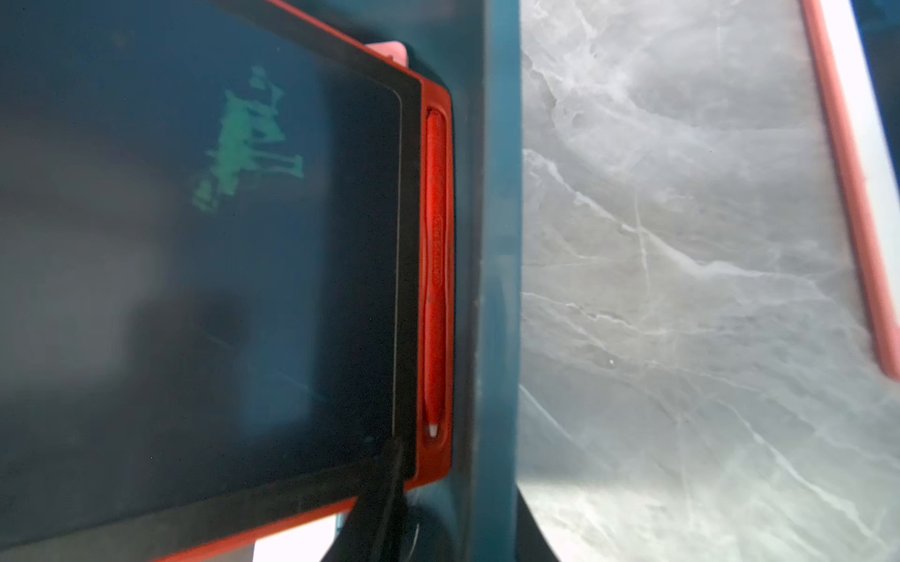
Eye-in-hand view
the red-framed writing tablet at <194, 242> horizontal side vs hand: Left.
the red-framed writing tablet at <194, 242> depth along approach from fingertips: 1 cm.
Fingers up or down in cam image for the red-framed writing tablet at <194, 242>: Up.
